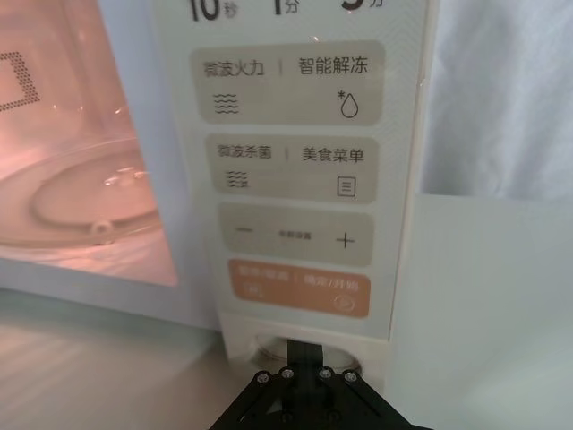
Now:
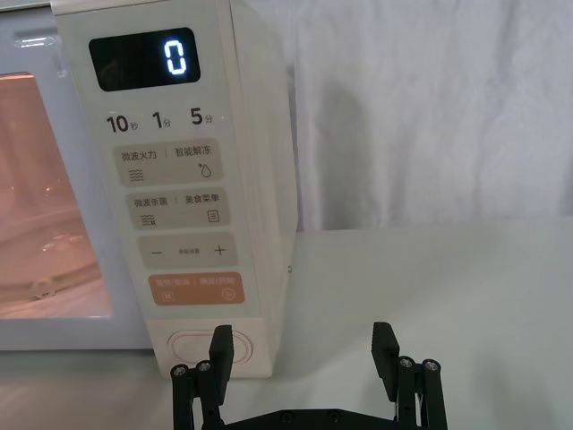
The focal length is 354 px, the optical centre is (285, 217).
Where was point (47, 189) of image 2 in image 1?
[117, 112]
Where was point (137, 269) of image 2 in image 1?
[214, 247]
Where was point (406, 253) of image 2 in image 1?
[549, 240]
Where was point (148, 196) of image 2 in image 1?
[241, 141]
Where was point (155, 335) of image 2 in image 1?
[229, 332]
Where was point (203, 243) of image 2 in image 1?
[321, 226]
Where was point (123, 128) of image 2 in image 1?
[210, 13]
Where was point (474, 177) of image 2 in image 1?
out of view
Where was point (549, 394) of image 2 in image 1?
out of view
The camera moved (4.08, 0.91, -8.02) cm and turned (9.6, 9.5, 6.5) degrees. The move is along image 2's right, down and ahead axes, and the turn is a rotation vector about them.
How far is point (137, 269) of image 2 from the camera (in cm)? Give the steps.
Same point in image 1: (214, 247)
Lens distortion: small
Without the rotation = (214, 247) rotated by (-9.6, -9.5, -6.5) degrees = (155, 323)
Shift in y = 323 - 269 = 54 px
Pixels from centre = 323 - 217 = 106 px
Depth = (focal length * move down - pixels from centre * move ahead) / shift = (354 * 0.91 - 106 * (-8.02)) / 54 = (322.14 - (-850.12)) / 54 = 1172.26 / 54 = 21.7 cm
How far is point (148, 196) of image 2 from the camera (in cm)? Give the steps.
Same point in image 1: (241, 141)
Lens distortion: small
Without the rotation = (241, 141) rotated by (-9.6, -9.5, -6.5) degrees = (176, 209)
Shift in x = 176 - 148 = 28 px
Pixels from centre = 176 - 285 = -109 px
Depth = (focal length * move right - pixels from centre * move ahead) / shift = (354 * 4.08 - (-109) * (-8.02)) / 28 = (1444.32 - 874.18) / 28 = 570.14 / 28 = 20.4 cm
